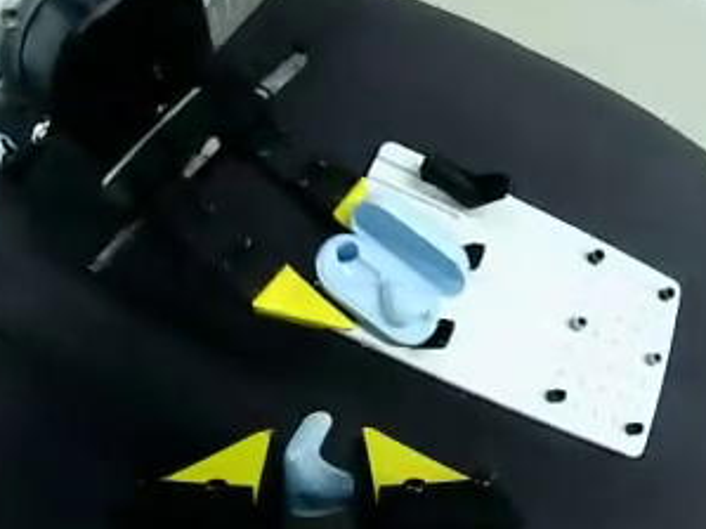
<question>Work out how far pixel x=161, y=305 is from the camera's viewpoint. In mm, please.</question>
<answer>349 mm or so.</answer>
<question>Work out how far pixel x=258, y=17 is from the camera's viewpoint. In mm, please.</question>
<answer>About 444 mm from the camera.</answer>
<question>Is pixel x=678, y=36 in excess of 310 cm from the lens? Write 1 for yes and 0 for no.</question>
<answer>0</answer>
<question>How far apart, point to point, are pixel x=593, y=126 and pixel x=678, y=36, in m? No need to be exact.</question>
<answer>roughly 1.75 m</answer>
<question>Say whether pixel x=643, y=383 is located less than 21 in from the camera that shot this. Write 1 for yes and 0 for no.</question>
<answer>1</answer>
